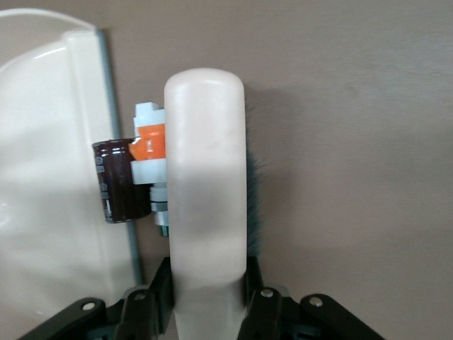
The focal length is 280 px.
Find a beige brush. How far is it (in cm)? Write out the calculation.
Location: (205, 170)
Endpoints: (168, 205), (246, 203)
Size in the image = sqrt((246 - 168)^2 + (205 - 203)^2) = 78 px
Physical size ≈ 3.7 cm
Depth = focal length * physical size / size in the image = 280 * 3.7 / 78 = 13.3 cm
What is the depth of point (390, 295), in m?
0.166
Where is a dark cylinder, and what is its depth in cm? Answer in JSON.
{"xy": [121, 180], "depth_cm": 15.5}
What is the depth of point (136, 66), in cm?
18.4
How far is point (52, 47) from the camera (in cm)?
19.1
